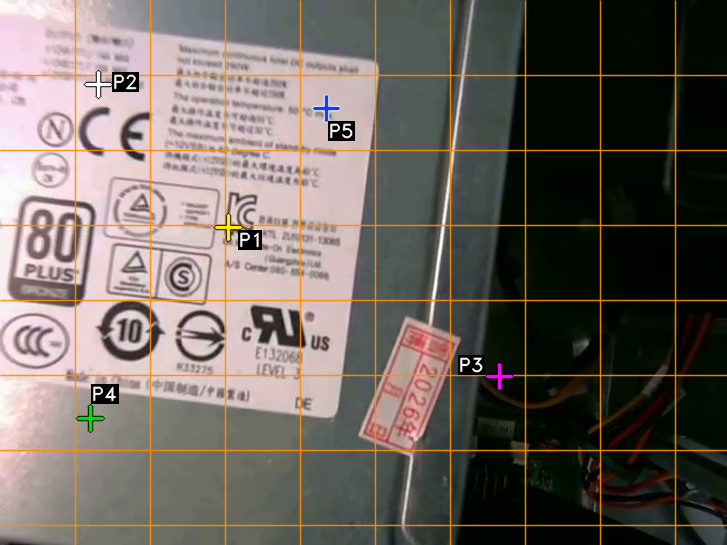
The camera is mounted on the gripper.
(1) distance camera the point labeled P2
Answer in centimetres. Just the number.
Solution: 5.2
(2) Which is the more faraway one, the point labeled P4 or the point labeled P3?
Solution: point labeled P3
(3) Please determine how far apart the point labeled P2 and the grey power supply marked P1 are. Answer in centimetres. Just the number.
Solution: 2.3
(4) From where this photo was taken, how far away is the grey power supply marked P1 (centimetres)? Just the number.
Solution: 5.2
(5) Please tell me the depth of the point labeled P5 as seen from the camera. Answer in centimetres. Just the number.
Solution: 5.3
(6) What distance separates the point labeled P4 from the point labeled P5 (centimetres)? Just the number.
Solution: 4.5
